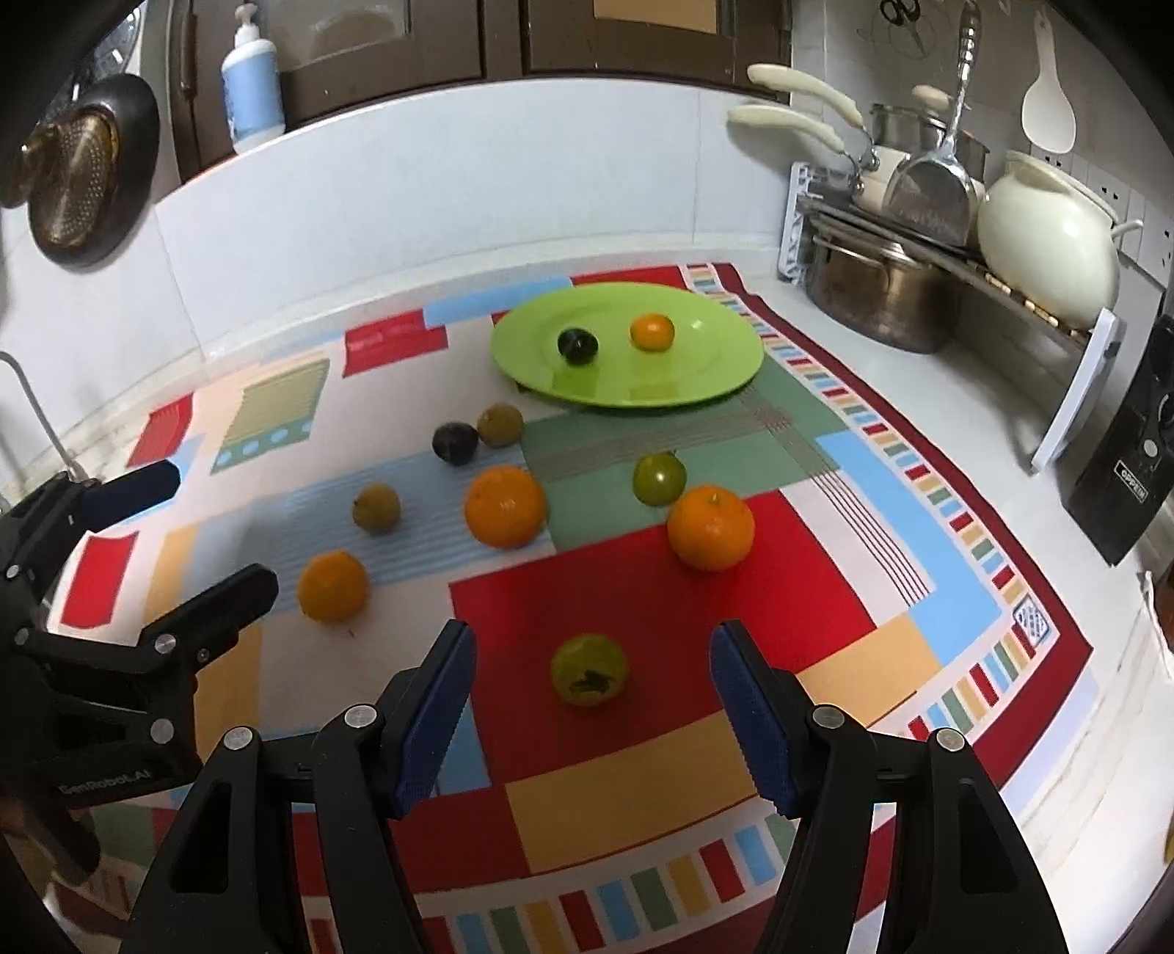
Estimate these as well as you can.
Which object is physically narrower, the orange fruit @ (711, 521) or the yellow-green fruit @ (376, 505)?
the yellow-green fruit

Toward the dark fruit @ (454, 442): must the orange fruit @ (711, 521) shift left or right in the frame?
left

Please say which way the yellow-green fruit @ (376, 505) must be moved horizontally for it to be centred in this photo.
right

